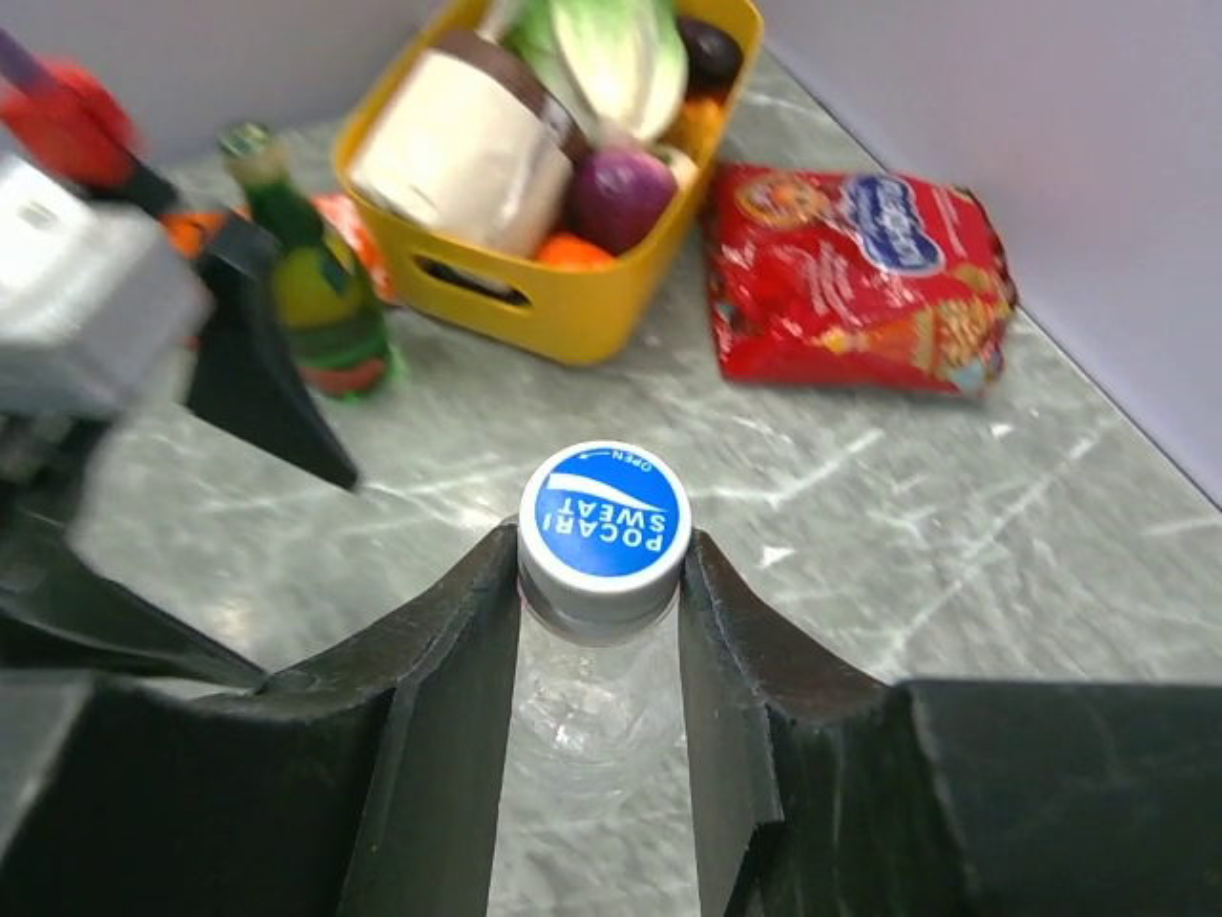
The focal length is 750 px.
compared to the cap at (604, 514), the bottle at (333, 314) is more to the left in this shot.
Sliding the bottle at (333, 314) over to the cap at (604, 514) would move it in the image in this vertical direction: down.
Judged by distance to the camera, the bottle at (333, 314) versus the cap at (604, 514) is farther.
